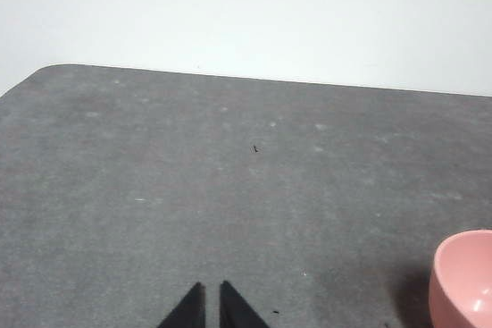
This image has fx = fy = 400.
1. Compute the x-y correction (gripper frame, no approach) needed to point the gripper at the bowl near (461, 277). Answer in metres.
0.159 right; 0.070 down
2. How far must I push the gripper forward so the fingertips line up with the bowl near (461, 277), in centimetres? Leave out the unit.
12.3
